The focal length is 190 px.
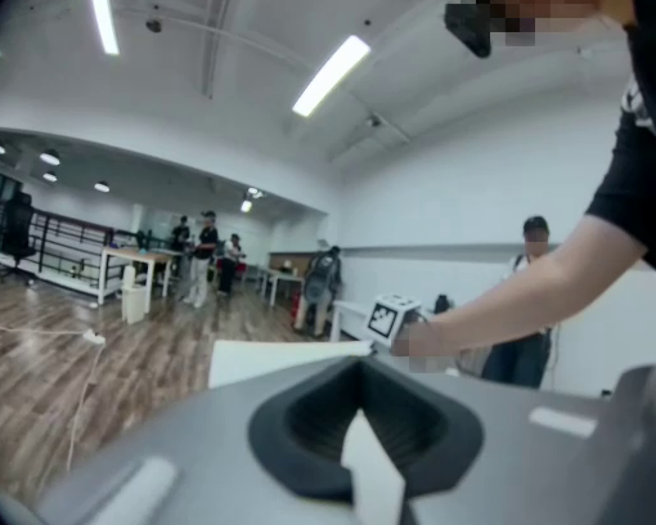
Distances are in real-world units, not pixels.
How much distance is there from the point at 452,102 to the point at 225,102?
3.39m

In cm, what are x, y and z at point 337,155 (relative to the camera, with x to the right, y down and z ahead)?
(13.1, -194.0, 324.3)

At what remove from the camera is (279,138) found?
309.3 centimetres

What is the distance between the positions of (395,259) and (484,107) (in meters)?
2.18

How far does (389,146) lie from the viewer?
2644mm

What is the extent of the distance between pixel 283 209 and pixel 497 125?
21.131ft

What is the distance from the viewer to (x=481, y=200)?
144.6 cm

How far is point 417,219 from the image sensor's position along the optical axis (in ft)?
6.85

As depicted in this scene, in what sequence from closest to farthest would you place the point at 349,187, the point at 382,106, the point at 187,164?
the point at 382,106 → the point at 187,164 → the point at 349,187

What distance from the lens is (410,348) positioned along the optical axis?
27.7 centimetres

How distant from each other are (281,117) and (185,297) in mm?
3552

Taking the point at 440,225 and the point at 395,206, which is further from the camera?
the point at 395,206

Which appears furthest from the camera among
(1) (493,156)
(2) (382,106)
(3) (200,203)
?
(3) (200,203)

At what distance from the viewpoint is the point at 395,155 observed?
100.29 inches

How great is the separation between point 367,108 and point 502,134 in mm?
1572

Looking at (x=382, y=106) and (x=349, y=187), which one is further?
(x=349, y=187)

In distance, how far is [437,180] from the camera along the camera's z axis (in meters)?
1.90

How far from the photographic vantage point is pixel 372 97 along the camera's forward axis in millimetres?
2022

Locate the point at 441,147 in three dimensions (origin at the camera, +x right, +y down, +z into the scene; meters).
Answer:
(1.331, -1.411, 1.880)

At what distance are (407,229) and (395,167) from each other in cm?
102.3

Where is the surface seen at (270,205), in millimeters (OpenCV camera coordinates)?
(-2131, -2084, 6981)

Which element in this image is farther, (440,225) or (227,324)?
(227,324)

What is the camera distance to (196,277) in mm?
3130
